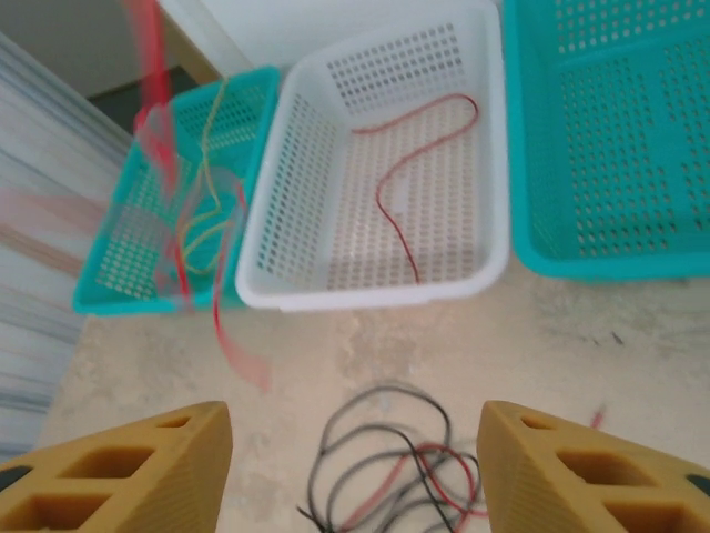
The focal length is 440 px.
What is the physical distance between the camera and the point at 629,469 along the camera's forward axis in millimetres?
67

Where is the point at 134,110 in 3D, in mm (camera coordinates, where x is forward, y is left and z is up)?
(2783, 1396, 983)

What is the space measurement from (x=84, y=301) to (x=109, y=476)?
57.2 cm

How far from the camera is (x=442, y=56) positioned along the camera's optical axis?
52.1cm

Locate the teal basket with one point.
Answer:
(105,298)

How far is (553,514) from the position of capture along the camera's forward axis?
2.44 inches

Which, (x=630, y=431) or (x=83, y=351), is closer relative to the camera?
(x=630, y=431)

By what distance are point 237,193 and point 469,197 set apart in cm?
35.0

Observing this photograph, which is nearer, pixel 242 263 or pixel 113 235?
pixel 242 263

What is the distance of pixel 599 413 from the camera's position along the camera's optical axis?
0.349 metres

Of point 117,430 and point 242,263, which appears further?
point 242,263

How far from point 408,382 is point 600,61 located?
41.3 cm

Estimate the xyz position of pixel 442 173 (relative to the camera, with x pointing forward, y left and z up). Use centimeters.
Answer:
(51.1, -10.5, 10.5)

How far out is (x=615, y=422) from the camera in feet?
1.122

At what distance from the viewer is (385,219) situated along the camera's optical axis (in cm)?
51.9

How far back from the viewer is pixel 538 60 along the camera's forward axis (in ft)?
1.552

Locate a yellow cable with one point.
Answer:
(217,209)

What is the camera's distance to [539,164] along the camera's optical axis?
15.62 inches

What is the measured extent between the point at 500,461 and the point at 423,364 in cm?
35.6
